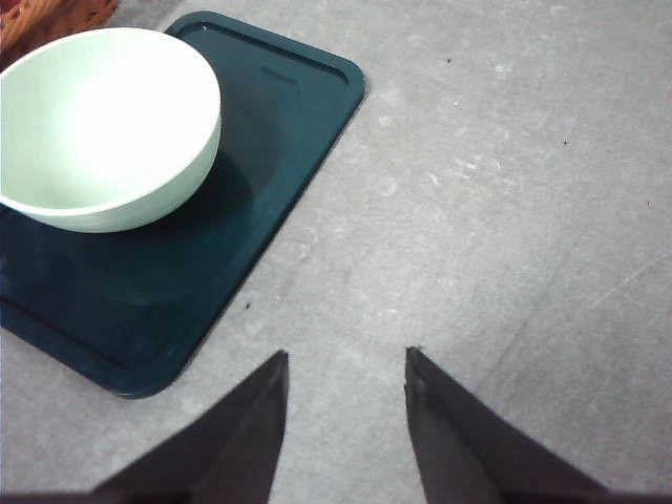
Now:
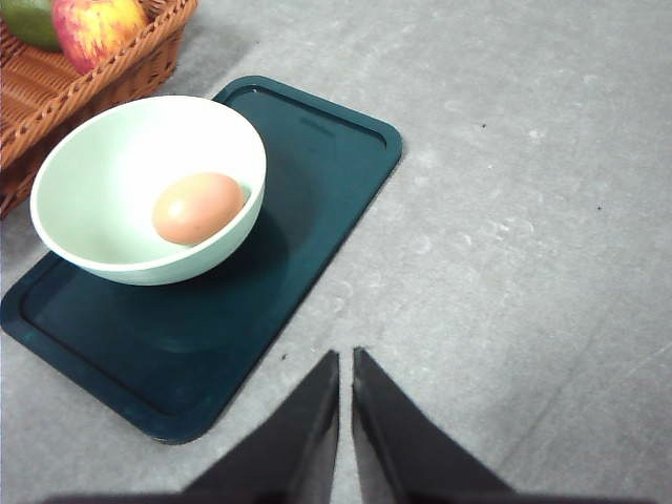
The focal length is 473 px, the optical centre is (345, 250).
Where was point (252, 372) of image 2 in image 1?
[215, 322]
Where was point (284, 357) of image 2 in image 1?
[248, 306]
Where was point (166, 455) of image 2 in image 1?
[129, 409]
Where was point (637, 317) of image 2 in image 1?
[602, 250]
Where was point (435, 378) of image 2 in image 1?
[403, 319]
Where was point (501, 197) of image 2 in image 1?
[467, 135]
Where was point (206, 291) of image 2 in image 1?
[162, 242]
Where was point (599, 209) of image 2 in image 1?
[565, 144]
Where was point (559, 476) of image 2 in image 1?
[525, 406]
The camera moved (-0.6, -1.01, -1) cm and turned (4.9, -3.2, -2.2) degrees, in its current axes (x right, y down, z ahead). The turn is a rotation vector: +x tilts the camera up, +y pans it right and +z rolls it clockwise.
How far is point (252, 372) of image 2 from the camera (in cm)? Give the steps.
Same point in image 1: (215, 322)
Lens distortion: small
Corrected for the turn = (215, 322) rotated by (-4.9, 3.2, 2.2) degrees = (238, 358)
Disparity in x = 238 − 252 = -14 px
Pixels from centre = 238 − 345 = -107 px
Depth = (focal length × move right − pixels from centre × move ahead) / disparity = (473 × (-0.6) − (-107) × (-1)) / (-14) = (-283.8 − 107) / (-14) = -390.8 / (-14) = 27.9 cm
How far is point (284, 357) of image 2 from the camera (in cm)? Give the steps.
Same point in image 1: (248, 306)
Lens distortion: small
Corrected for the turn = (248, 306) rotated by (-4.9, 3.2, 2.2) degrees = (271, 343)
Disparity in y = 343 − 357 = -14 px
Pixels from centre = 343 − 250 = 93 px
Depth = (focal length × move down − pixels from centre × move ahead) / disparity = (473 × (-1.01) − 93 × (-1)) / (-14) = (-477.73 − (-93)) / (-14) = -384.73 / (-14) = 27.5 cm
